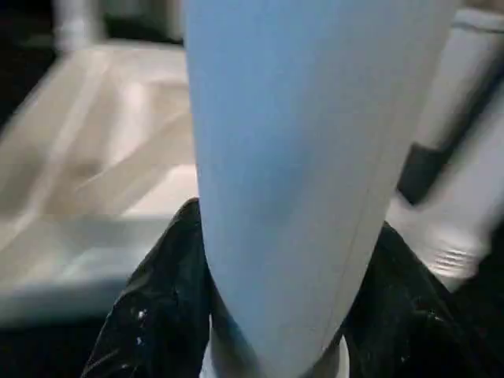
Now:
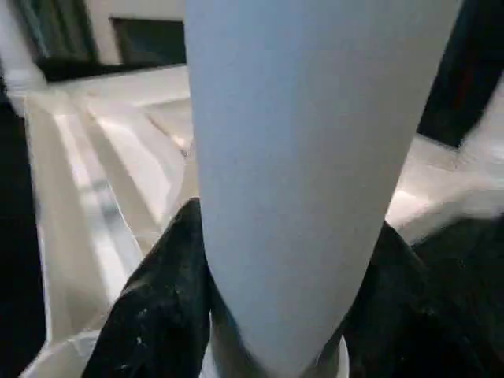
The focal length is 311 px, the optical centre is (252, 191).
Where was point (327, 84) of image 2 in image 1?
out of view
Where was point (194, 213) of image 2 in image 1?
on the gripper
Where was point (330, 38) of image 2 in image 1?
out of view
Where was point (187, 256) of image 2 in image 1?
on the gripper
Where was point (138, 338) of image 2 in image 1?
on the gripper
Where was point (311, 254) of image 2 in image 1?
out of view
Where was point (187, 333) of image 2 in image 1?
on the gripper
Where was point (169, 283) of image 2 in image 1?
on the gripper
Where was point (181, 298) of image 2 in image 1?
on the gripper
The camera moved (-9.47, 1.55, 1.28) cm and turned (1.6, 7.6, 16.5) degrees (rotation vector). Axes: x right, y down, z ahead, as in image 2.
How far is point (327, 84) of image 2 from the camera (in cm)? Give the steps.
Match in image 1: out of view, so can't triangulate
Depth: about 4.3 cm
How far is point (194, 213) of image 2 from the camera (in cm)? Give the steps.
Match in image 1: it moves with the camera, so can't triangulate
Depth: about 8.3 cm
